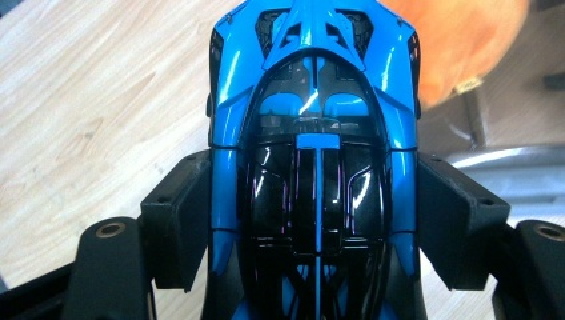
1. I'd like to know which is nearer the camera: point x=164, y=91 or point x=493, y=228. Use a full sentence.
Between point x=164, y=91 and point x=493, y=228, the one closer to the camera is point x=493, y=228.
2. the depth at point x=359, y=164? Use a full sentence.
Point x=359, y=164 sits 7.5cm from the camera.
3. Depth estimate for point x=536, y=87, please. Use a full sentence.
The distance between the lens and point x=536, y=87 is 27.2cm.
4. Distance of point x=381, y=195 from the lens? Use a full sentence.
The camera is separated from point x=381, y=195 by 7.4cm.
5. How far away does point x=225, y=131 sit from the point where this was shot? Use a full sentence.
The z-distance from the camera to point x=225, y=131 is 7.7cm.
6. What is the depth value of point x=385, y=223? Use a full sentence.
Point x=385, y=223 is at a depth of 7.3cm.
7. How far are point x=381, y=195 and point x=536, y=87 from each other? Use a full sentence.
The distance separating point x=381, y=195 and point x=536, y=87 is roughly 30.2cm.
